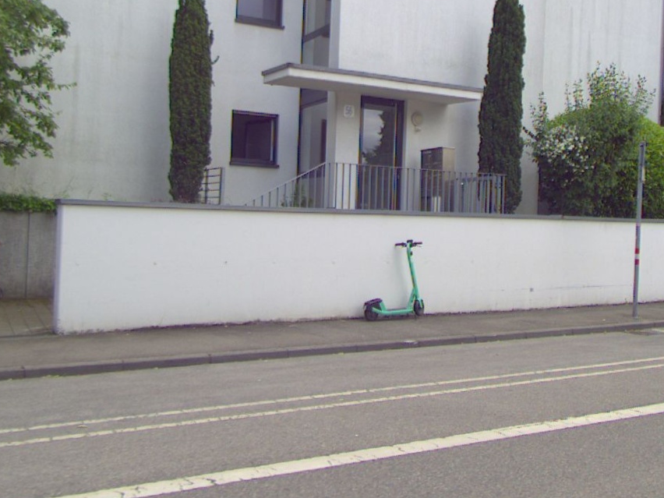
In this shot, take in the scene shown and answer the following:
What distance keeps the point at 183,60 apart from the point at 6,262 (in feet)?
15.3

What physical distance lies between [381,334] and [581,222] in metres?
6.15

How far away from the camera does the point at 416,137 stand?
1577cm

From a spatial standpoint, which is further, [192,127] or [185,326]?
[192,127]

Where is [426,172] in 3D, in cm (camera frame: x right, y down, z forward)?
(160, -125, 1292)

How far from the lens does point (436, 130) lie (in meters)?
16.0

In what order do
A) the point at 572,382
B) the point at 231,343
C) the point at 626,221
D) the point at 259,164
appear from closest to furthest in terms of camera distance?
the point at 572,382, the point at 231,343, the point at 626,221, the point at 259,164

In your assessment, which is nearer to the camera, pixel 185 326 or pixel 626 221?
pixel 185 326

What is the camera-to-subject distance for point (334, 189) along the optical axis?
14998 mm

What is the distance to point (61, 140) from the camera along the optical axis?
14.5 m

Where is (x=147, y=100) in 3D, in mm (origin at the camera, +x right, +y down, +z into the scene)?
(-3635, -2839, 15174)

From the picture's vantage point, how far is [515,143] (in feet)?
50.2

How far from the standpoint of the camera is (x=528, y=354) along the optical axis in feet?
30.8

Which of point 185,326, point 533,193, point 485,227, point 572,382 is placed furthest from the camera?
point 533,193

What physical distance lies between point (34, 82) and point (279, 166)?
5.08 meters

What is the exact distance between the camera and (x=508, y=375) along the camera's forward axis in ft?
26.8

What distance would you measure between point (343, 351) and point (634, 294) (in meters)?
8.51

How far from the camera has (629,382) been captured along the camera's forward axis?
25.5 feet

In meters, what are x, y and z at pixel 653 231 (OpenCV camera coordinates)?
(6.64, -0.35, 15.73)

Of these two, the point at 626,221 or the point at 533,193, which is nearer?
the point at 626,221

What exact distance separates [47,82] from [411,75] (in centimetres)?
639

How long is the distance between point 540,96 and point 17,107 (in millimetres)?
12512

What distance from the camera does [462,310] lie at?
498 inches
